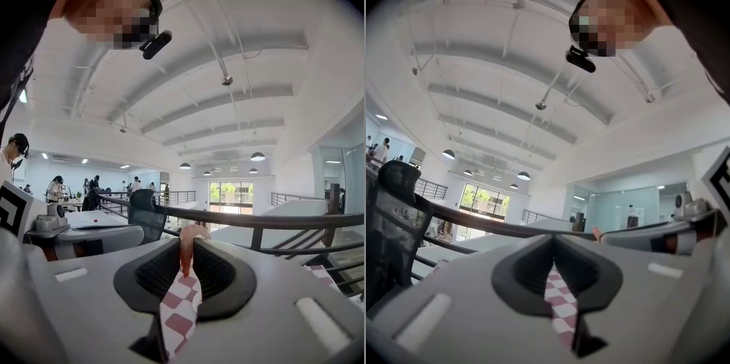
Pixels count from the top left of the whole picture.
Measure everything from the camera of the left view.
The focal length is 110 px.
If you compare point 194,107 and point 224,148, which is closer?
point 194,107

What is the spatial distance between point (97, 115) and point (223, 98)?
12.639 feet

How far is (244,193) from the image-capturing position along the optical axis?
4762 millimetres

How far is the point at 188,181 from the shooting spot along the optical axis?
6.089 m

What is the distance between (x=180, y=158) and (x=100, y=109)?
4.369m

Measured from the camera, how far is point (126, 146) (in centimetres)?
383.9

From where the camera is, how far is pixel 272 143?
360.3cm

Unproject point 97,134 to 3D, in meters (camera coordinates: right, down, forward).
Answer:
(-2.891, -1.625, 3.004)

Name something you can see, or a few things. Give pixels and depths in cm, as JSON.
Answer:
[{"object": "curved black railing", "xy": [279, 222], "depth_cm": 45.3}]

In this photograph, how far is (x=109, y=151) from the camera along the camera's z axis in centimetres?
340.6

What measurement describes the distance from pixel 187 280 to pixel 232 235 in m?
1.705

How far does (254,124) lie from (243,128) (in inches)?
17.48

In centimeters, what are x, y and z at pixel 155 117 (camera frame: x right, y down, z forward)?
(-91.7, -224.7, 340.4)

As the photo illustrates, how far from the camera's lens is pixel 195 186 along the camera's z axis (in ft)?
20.140

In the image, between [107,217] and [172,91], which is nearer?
[107,217]

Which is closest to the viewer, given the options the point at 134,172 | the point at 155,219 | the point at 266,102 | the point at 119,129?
the point at 155,219

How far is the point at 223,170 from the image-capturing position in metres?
5.424

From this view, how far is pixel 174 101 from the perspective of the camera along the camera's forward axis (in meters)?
2.677
